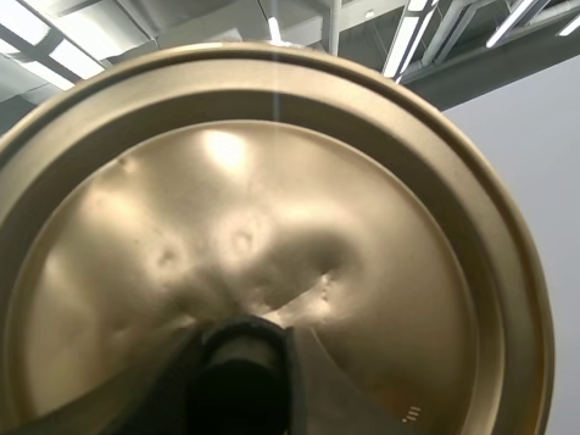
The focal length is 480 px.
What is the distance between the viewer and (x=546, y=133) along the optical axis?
1.840ft

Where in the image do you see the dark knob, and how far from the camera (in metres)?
(240,407), 0.112 metres

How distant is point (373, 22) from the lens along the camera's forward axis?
3.938 m

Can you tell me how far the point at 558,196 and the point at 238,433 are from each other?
54.1 centimetres

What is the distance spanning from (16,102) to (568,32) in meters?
4.369

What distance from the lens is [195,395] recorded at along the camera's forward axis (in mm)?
112

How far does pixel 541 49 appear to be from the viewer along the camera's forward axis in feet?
13.185

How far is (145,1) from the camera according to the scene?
8.696 feet

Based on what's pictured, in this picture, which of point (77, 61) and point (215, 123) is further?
point (77, 61)

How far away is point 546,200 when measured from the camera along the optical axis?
54.1 centimetres

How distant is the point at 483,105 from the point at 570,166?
12.4 centimetres

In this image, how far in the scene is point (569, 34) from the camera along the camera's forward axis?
13.144 feet

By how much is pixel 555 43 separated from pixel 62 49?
13.331 feet

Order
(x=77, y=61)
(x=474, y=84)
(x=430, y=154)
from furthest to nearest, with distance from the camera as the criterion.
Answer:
(x=474, y=84)
(x=77, y=61)
(x=430, y=154)

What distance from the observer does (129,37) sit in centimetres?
287.2

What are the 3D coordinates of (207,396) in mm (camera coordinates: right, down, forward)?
(-20, 43, 112)

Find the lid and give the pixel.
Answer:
(250, 230)

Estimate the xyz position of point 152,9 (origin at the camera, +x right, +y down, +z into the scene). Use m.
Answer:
(-0.782, -1.189, 2.716)
